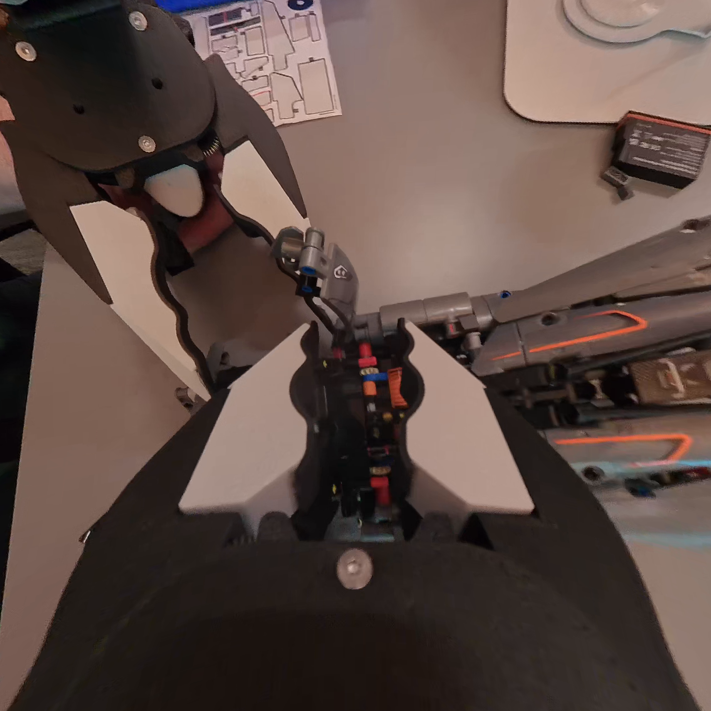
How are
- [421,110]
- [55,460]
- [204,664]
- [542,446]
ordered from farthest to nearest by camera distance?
[421,110] > [55,460] > [542,446] > [204,664]

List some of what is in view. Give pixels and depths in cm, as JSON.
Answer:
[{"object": "sticker sheet", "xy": [276, 52], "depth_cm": 27.1}, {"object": "white tray", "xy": [549, 84], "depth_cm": 23.7}]

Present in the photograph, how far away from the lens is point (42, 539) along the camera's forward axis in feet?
0.655

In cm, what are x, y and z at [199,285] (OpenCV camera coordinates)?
(-11.5, -5.2, 23.0)

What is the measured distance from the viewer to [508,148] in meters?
0.232

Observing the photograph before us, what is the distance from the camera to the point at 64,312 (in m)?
0.234

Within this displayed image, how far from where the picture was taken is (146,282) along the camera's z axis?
13.9 cm

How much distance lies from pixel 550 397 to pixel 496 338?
0.108 ft

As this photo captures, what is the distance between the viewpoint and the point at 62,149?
120 millimetres

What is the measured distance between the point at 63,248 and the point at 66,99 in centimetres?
5.5

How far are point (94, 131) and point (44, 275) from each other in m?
0.185

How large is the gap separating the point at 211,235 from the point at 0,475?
0.261 meters

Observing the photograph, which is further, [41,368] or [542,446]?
[41,368]

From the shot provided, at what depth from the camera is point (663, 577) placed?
0.168 meters

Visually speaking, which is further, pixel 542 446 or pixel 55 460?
pixel 55 460

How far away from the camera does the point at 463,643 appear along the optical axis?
1.66 inches

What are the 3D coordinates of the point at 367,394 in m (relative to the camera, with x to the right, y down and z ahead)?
(0.007, 0.020, 0.160)

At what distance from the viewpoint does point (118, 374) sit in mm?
220
